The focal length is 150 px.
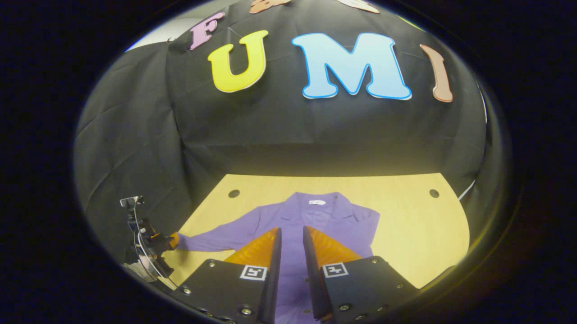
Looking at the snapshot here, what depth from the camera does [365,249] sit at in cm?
27.5

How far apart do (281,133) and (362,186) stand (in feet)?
1.327

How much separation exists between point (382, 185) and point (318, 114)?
0.410 meters

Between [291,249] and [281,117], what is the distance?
19.75 inches

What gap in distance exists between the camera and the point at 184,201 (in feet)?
2.687

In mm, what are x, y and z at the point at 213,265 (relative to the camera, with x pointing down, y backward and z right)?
(73, -63, -49)

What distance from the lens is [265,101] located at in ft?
1.654

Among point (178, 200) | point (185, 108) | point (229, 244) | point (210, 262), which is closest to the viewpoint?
point (210, 262)

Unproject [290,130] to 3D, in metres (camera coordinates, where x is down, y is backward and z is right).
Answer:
(-0.156, -0.546, 0.004)

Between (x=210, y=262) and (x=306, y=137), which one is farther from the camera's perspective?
(x=306, y=137)

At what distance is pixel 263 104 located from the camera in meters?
0.513

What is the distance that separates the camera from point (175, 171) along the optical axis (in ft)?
2.371

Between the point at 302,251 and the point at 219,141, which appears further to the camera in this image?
the point at 219,141

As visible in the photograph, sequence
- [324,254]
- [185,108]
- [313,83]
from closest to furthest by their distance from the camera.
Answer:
[324,254]
[313,83]
[185,108]

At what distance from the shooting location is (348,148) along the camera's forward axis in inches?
20.44

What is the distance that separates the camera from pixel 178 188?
0.761 meters

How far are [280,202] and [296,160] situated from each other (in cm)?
21.3

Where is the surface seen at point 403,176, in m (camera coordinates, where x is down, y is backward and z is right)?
(0.055, -0.519, 0.527)

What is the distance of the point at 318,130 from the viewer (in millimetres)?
513

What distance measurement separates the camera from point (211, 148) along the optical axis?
0.711 m

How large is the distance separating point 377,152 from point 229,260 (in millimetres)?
584

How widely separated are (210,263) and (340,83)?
541mm
